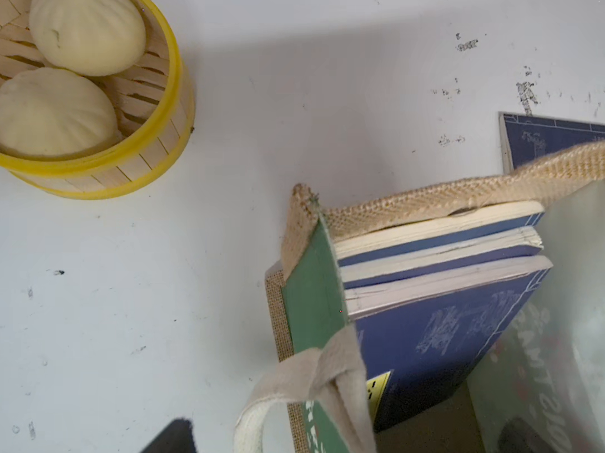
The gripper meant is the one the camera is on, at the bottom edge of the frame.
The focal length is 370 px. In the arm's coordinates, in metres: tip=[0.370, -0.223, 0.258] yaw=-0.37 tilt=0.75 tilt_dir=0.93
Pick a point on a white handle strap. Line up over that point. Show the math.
White handle strap: at (322, 375)
Where the gripper would land: (332, 422)
Gap right in the image ~ -0.002 m
Gap up in the image ~ 0.012 m
Image right, in the arm's axes = (cos(yaw), sin(yaw)) = (cos(-0.37), sin(-0.37)) = (0.932, -0.362)
Image up, in the arm's axes = (-sin(yaw), cos(yaw)) = (0.362, 0.932)
Move = gap right * image right + gap up * image up = -0.002 * (0.932, -0.362) + 0.012 * (0.362, 0.932) = (0.002, 0.012) m
Target = tip + move = (0.370, -0.223) + (0.002, 0.012) = (0.372, -0.211) m
Length of the move = sqrt(0.002**2 + 0.012**2) = 0.012 m
Lined up before the move (within 0.02 m)? 0.012 < 0.02, so yes
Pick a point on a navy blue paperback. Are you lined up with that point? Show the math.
Navy blue paperback: at (426, 340)
Where the gripper would land: (332, 422)
Gap right in the image ~ 0.082 m
Gap up in the image ~ 0.017 m
Image right, in the arm's axes = (cos(yaw), sin(yaw)) = (cos(-0.37), sin(-0.37)) = (0.932, -0.362)
Image up, in the arm's axes = (-sin(yaw), cos(yaw)) = (0.362, 0.932)
Move = gap right * image right + gap up * image up = 0.082 * (0.932, -0.362) + 0.017 * (0.362, 0.932) = (0.083, -0.014) m
Target = tip + move = (0.370, -0.223) + (0.083, -0.014) = (0.453, -0.237) m
Length of the move = sqrt(0.083**2 + (-0.014)**2) = 0.084 m
Lined up (within 0.02 m)? 0.084 >= 0.02, so no
